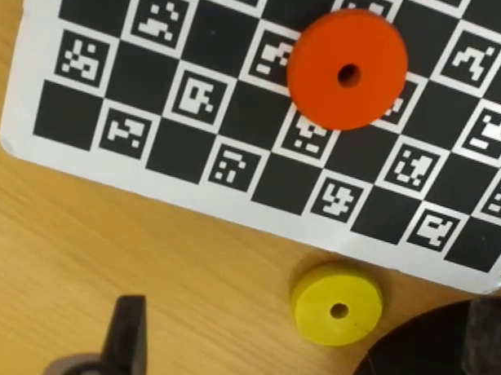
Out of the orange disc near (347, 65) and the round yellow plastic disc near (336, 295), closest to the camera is the orange disc.
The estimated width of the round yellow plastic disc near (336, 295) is four centimetres.
